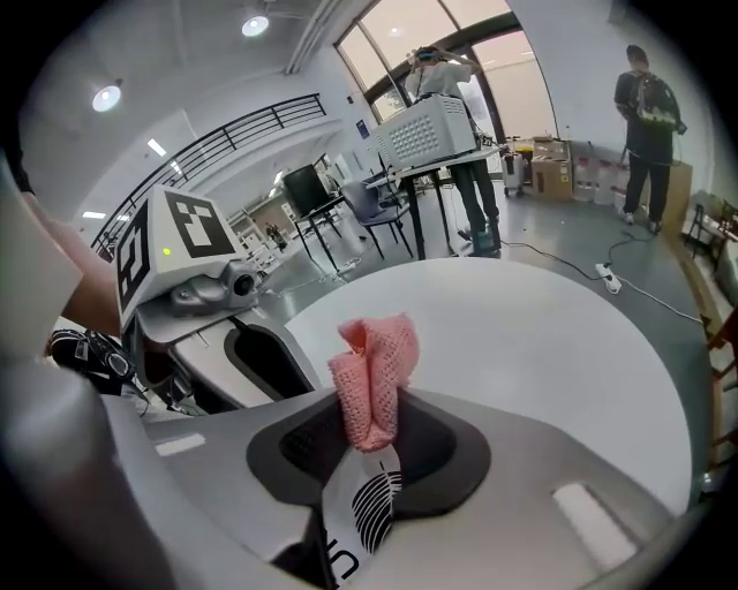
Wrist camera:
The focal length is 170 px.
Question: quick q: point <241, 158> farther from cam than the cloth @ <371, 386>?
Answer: yes

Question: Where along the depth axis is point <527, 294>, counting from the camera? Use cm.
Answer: 13.7 centimeters

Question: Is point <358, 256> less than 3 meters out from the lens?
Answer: yes

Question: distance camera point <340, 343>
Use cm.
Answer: 19.7 centimeters

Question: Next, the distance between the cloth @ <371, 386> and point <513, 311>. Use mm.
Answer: 142 millimeters

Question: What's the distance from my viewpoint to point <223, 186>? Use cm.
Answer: 266.0 centimeters

